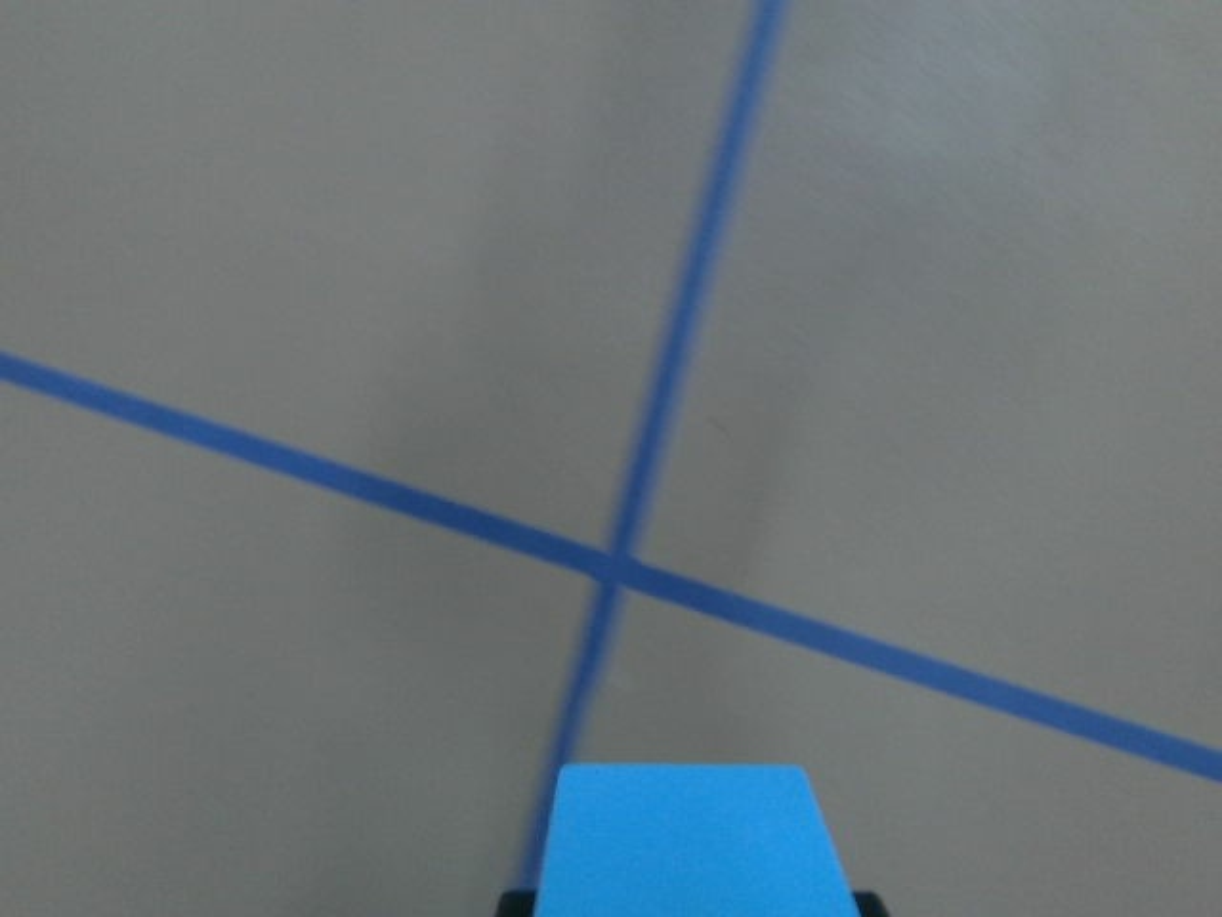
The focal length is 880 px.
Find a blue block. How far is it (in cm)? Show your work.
Pixel: (646, 839)
Edge pixels: (548, 840), (829, 840)
Apparent size = 829 - 548 = 281 px
Real size ~ 4.6 cm
Depth = focal length * real size / apparent size = 880 * 4.6 / 281 = 14.4 cm
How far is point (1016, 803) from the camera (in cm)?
29.5
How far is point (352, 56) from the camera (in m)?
0.30
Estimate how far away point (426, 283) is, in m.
0.30
